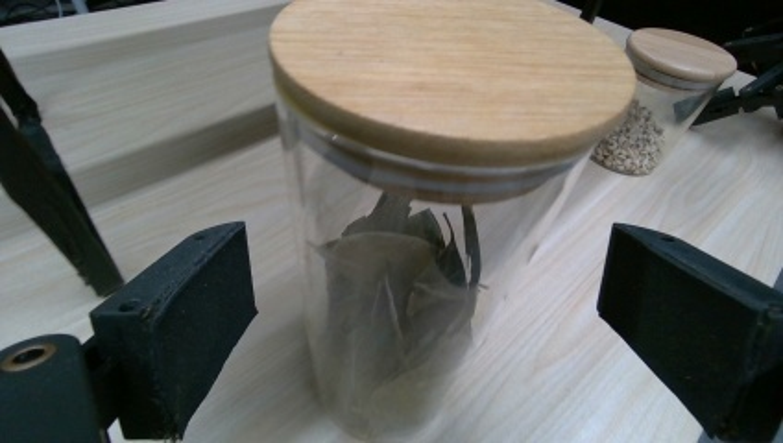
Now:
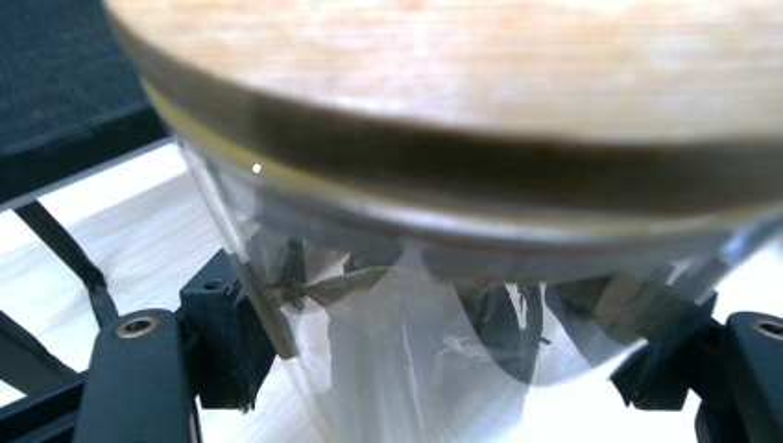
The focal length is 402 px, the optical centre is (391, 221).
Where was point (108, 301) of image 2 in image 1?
[41, 134]
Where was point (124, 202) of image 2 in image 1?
[71, 49]
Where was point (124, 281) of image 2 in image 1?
[64, 119]
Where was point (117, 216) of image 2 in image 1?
[60, 61]
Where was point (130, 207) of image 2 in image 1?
[78, 54]
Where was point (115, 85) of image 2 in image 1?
out of view
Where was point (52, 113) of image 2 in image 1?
out of view
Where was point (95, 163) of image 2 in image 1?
out of view
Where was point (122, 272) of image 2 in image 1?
[62, 110]
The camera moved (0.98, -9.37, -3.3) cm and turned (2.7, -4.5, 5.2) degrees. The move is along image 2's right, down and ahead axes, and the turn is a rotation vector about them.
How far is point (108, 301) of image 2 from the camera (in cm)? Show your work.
Same point in image 1: (41, 134)
Lens distortion: small
Without the rotation = (41, 134) rotated by (-2.7, 4.5, -5.2) degrees = (90, 187)
Disparity in y = 187 - 301 = -114 px
Pixels from centre = 187 - 221 = -34 px
Depth = (focal length · move down - pixels from centre · move ahead) / disparity = (402 · (-9.37) - (-34) · (-3.3)) / (-114) = (-3766.74 - 112.2) / (-114) = -3878.94 / (-114) = 34.0 cm
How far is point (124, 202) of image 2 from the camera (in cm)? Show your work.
Same point in image 1: (71, 49)
Lens distortion: small
Without the rotation = (71, 49) rotated by (-2.7, 4.5, -5.2) degrees = (112, 106)
Disparity in y = 106 - 202 = -96 px
Pixels from centre = 106 - 221 = -115 px
Depth = (focal length · move down - pixels from centre · move ahead) / disparity = (402 · (-9.37) - (-115) · (-3.3)) / (-96) = (-3766.74 - 379.5) / (-96) = -4146.24 / (-96) = 43.2 cm
